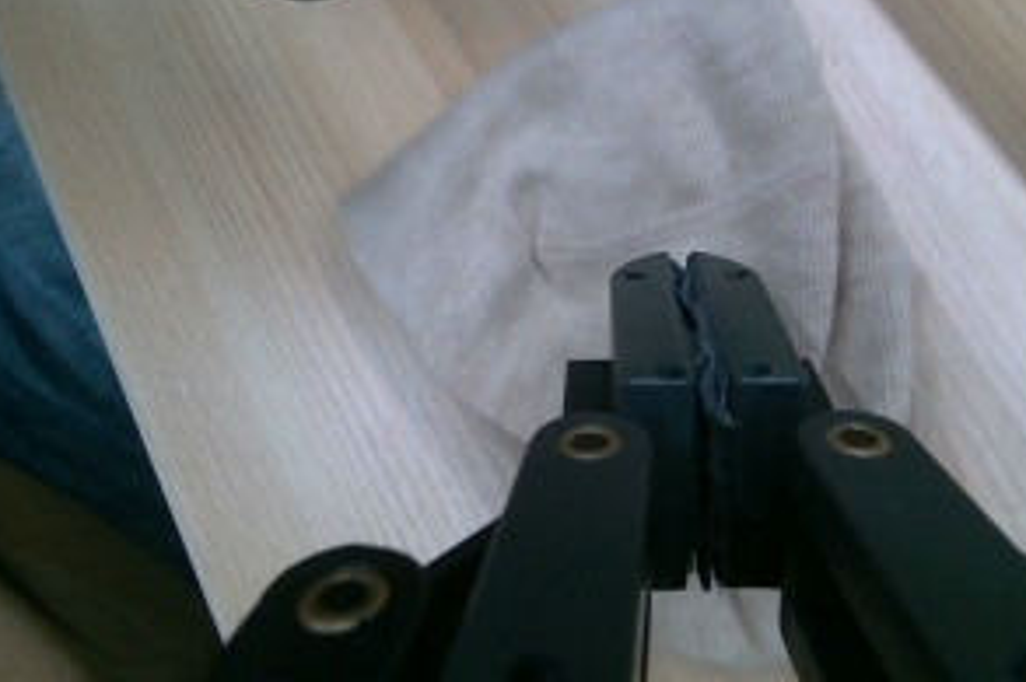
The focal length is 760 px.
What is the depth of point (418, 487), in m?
0.138
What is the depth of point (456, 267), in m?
0.149
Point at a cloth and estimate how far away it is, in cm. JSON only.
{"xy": [646, 141], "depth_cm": 15.2}
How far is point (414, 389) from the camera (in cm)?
14.3
